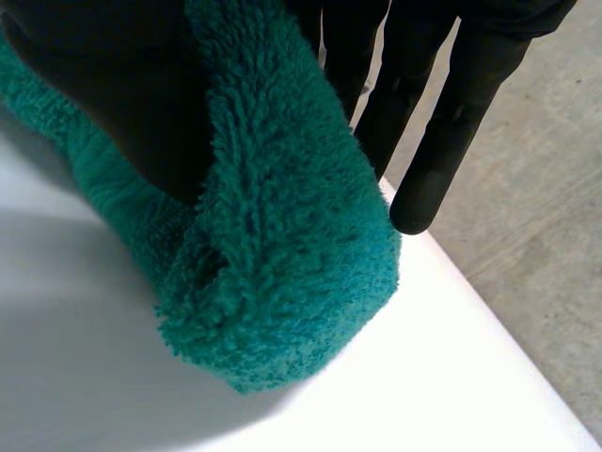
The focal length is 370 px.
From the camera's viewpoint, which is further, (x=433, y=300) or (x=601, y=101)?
(x=601, y=101)

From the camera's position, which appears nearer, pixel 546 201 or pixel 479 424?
pixel 479 424

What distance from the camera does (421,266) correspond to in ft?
1.319

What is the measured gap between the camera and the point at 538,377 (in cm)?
47.6

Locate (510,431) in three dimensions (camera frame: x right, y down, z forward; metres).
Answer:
(0.146, 0.144, 0.253)

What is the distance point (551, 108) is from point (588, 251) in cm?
22.9

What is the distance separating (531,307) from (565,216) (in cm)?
14.3

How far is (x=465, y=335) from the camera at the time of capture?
338 mm

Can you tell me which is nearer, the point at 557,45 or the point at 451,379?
the point at 451,379

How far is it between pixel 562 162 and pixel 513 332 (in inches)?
10.52

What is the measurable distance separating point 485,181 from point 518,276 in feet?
0.534

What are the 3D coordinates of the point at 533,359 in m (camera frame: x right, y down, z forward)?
(0.340, 0.196, 0.528)

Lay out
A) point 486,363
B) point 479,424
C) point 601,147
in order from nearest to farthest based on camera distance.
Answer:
1. point 479,424
2. point 486,363
3. point 601,147

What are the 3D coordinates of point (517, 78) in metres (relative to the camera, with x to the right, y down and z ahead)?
(0.369, -0.242, 0.616)

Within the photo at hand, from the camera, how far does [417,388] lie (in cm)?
19.7

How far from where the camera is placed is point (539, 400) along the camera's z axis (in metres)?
0.385

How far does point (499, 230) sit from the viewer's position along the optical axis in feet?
1.932

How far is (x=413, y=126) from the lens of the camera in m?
0.717

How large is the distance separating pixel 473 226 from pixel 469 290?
12.0 cm

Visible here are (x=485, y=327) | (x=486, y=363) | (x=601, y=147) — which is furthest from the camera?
(x=601, y=147)

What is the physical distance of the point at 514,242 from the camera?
57.3 cm

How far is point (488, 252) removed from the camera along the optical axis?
59.2cm
